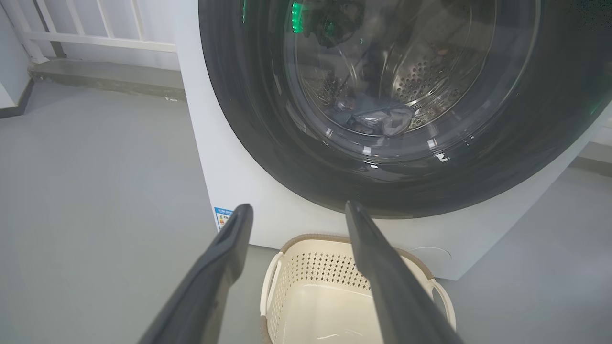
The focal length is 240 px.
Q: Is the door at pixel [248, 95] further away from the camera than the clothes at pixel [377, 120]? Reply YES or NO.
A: NO
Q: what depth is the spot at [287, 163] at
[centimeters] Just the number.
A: 34.4
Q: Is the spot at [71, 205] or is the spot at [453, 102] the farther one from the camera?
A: spot at [71, 205]
